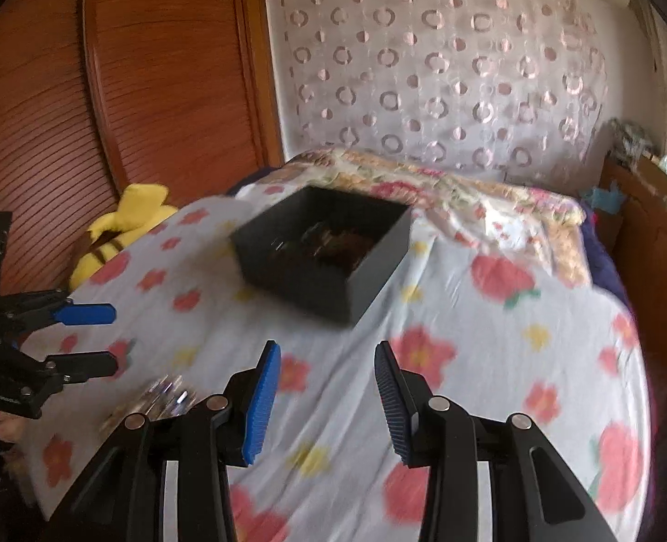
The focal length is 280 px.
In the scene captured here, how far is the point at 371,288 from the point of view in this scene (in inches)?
8.98

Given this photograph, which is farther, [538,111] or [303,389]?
[538,111]

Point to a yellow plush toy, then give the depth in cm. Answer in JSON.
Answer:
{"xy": [122, 231], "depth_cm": 58.3}

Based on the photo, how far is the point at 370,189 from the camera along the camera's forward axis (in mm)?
1054

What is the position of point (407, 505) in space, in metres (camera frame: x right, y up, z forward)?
(0.043, -0.133, 0.116)

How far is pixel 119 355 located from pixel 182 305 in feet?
0.281

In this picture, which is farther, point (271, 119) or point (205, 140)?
point (271, 119)

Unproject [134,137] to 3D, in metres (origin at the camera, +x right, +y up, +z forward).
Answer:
(-0.625, 0.428, 0.659)

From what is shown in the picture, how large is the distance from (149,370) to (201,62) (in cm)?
110.5

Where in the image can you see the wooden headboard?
(99, 107)

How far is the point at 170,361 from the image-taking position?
0.203 m

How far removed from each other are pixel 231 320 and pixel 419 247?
0.208 meters

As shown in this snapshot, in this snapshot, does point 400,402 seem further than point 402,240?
No

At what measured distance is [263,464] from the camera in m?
0.141

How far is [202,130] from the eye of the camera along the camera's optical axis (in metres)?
0.911

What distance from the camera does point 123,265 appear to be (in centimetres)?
32.7

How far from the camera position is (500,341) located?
0.653 feet

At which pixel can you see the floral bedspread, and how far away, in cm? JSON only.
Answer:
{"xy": [490, 360], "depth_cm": 18.7}

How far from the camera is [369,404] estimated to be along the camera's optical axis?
17.3 centimetres

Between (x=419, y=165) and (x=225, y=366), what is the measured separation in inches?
79.20
